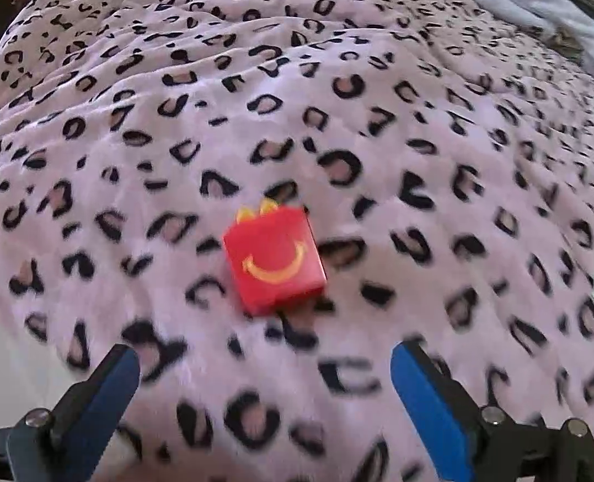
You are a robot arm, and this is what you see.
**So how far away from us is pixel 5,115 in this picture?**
Roughly 27.7 cm.

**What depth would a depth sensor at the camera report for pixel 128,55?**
Roughly 32.7 cm.

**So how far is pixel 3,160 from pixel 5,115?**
Roughly 8.7 cm.

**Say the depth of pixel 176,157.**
Roughly 26.2 cm.

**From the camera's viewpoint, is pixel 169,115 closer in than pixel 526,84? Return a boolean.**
True

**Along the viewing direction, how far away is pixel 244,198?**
Roughly 24.6 cm.

